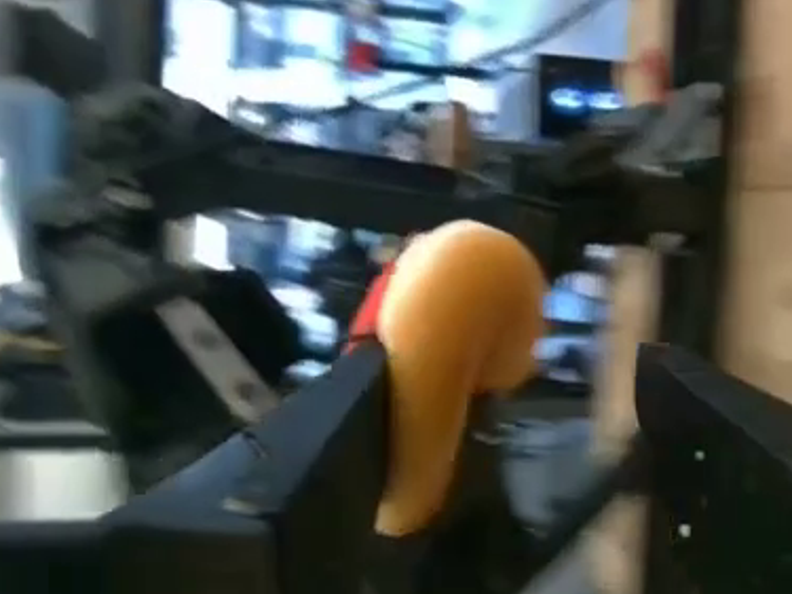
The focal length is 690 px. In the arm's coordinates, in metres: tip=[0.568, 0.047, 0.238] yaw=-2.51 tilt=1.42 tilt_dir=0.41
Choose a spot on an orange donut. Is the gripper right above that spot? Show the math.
Orange donut: at (450, 343)
Spot straight below the gripper: (528, 377)
Gap right in the image ≈ 0.003 m
Gap up in the image ≈ 0.007 m
Image right, in the arm's axes = (cos(yaw), sin(yaw)) = (cos(-2.51), sin(-2.51)) = (-0.807, -0.590)
Image up, in the arm's axes = (-sin(yaw), cos(yaw)) = (0.590, -0.807)
Move = gap right * image right + gap up * image up = 0.003 * (-0.807, -0.590) + 0.007 * (0.590, -0.807) = (0.002, -0.007) m
Goal = tip + move = (0.568, 0.047) + (0.002, -0.007) = (0.570, 0.040) m
Length of the move = sqrt(0.002^2 + (-0.007)^2) = 0.007 m
Lined up (within 0.02 m)? 0.007 < 0.02, so yes
